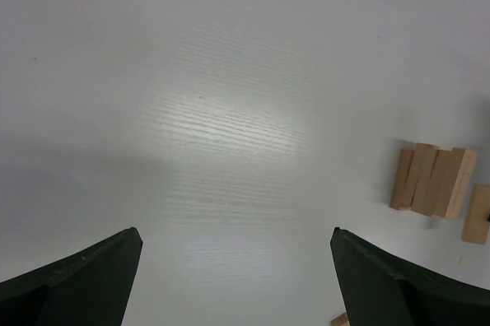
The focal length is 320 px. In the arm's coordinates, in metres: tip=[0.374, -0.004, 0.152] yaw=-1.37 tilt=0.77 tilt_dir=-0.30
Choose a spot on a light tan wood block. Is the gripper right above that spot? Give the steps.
Light tan wood block: at (431, 151)
Spot straight below the gripper: (169, 187)
Offset right in the image ≈ 0.283 m
Offset up in the image ≈ 0.021 m
Image right, in the arm's axes = (cos(yaw), sin(yaw)) = (cos(-1.37), sin(-1.37)) = (0.199, -0.980)
Image up, in the arm's axes = (-sin(yaw), cos(yaw)) = (0.980, 0.199)
Move = offset right * image right + offset up * image up = 0.283 * (0.199, -0.980) + 0.021 * (0.980, 0.199) = (0.077, -0.273) m
Target = tip + move = (0.374, -0.004) + (0.077, -0.273) = (0.451, -0.277) m
Length of the move = sqrt(0.077^2 + (-0.273)^2) = 0.284 m
Lined up (within 0.02 m)? 0.284 >= 0.02, so no
